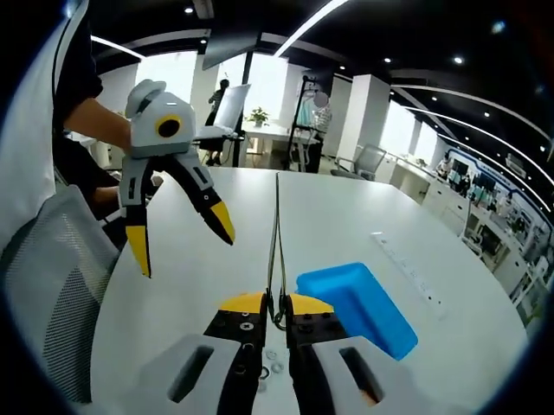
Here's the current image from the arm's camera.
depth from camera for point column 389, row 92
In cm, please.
Roughly 307.7 centimeters.

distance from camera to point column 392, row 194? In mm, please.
799 millimeters.

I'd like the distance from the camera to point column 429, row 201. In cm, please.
Its depth is about 181.9 centimeters.

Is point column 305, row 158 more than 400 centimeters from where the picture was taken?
no

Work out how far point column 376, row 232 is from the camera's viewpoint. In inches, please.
About 18.1 inches.

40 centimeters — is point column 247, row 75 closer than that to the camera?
no

